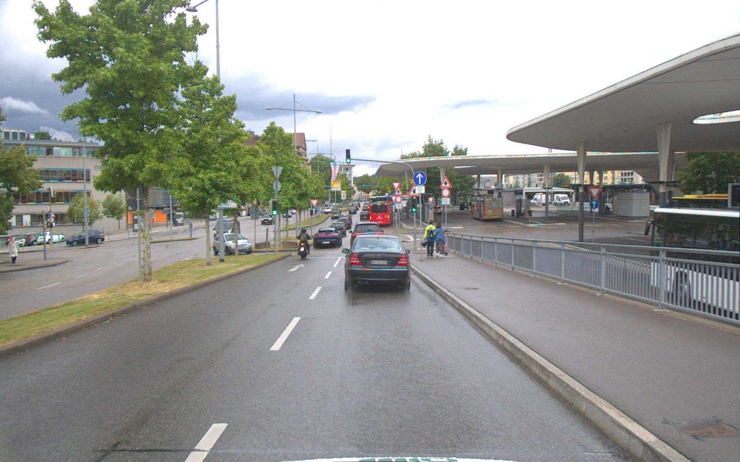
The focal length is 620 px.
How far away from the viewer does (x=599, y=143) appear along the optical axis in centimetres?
4355

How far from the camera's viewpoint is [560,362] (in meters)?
6.60

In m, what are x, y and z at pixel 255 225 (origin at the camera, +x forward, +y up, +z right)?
(46.04, 0.16, -8.91)

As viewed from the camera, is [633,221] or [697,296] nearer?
[697,296]

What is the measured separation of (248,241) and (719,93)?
2924cm

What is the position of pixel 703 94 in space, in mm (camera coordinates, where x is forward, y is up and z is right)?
(22357, 4535, 11773)

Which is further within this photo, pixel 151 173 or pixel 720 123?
pixel 720 123

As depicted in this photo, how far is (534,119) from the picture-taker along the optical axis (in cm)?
3603

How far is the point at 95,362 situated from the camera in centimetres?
718

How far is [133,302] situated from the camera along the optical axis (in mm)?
12054

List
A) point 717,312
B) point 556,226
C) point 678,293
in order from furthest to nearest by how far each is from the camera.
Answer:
point 556,226 > point 678,293 > point 717,312

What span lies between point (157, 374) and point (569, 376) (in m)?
4.18

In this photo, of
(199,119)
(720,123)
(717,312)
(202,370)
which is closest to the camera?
(202,370)

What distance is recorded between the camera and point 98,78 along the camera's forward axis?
14250 mm

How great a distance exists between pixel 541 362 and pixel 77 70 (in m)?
12.9

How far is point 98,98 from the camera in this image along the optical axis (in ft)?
49.7

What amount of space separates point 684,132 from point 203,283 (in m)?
33.3

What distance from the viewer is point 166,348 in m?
7.94

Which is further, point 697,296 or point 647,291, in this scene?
point 647,291

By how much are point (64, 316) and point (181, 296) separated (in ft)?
13.0

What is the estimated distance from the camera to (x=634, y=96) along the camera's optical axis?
80.7 ft

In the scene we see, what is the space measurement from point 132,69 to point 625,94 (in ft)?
61.5

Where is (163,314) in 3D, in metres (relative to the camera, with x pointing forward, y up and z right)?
(11.04, -1.48, -3.78)
